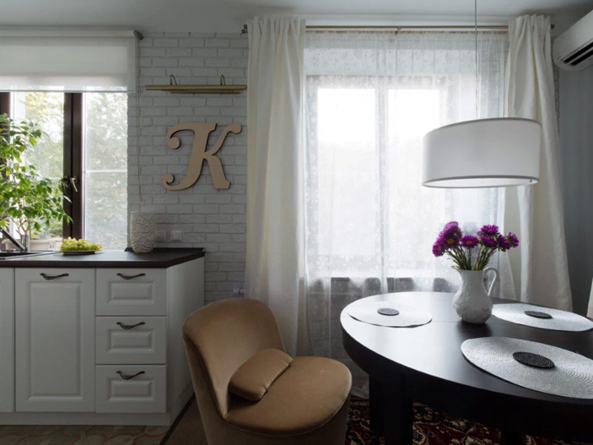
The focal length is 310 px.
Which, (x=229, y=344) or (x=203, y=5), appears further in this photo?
(x=203, y=5)

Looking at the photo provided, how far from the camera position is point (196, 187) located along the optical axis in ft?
7.77

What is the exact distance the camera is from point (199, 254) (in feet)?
7.34

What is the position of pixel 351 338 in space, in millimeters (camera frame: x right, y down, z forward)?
(199, 420, 1123)

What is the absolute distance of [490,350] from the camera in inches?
38.5

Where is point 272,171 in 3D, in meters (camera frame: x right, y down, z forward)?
(-0.17, -0.36, 2.19)

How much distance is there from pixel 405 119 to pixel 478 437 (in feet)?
6.59

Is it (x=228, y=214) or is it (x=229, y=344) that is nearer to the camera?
(x=229, y=344)

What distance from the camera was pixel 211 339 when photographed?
127cm

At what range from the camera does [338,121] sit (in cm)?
226

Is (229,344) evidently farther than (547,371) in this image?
Yes

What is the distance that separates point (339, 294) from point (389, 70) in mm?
1677

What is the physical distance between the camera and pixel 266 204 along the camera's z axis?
2.19m

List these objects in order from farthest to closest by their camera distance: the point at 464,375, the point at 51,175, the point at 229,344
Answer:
the point at 51,175, the point at 229,344, the point at 464,375

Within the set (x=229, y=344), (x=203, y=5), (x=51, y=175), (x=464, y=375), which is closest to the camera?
(x=464, y=375)

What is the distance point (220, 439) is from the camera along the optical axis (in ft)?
3.79

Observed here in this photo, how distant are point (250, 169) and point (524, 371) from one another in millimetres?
1863

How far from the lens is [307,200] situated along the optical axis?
7.40 feet

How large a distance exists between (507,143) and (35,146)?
10.8 ft

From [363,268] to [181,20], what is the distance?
2.26 m

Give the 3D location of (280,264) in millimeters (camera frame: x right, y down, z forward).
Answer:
(-114, 296, 2165)

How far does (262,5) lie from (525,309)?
241cm

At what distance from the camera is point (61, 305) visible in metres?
1.73
